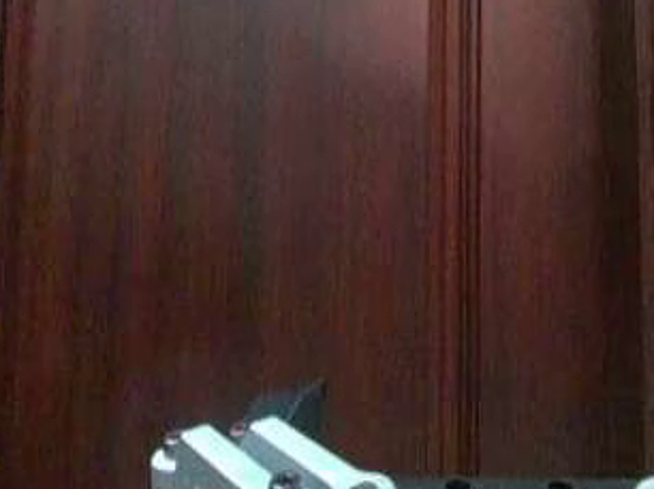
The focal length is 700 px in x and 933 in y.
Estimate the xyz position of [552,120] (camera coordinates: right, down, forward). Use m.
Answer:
(0.202, -0.083, 0.595)

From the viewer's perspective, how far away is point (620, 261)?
0.54m

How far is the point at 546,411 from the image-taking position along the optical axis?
0.59 metres

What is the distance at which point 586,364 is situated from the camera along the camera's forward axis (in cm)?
58.4

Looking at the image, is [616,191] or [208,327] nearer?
[616,191]

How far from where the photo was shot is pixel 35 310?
0.66m

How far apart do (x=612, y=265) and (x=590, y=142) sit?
0.282ft

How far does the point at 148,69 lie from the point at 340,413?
284 mm

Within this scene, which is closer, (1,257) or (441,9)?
(441,9)

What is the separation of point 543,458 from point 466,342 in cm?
9.9

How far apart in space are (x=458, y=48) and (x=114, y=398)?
375 mm

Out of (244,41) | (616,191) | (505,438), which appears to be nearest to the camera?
(616,191)

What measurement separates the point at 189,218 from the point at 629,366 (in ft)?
1.26

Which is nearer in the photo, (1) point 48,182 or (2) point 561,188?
(2) point 561,188

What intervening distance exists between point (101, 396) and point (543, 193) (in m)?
0.40

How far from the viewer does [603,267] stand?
22.70 inches

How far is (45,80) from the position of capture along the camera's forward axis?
660mm

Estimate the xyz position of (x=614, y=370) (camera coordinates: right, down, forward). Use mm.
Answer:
(240, 80, 555)

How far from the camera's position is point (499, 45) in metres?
0.60

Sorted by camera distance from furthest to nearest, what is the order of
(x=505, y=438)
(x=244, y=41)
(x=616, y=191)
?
(x=244, y=41), (x=505, y=438), (x=616, y=191)

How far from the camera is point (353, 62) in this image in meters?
0.62

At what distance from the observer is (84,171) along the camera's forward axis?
2.147 feet

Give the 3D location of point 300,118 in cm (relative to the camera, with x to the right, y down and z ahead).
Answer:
(-2.0, -8.6, 63.1)
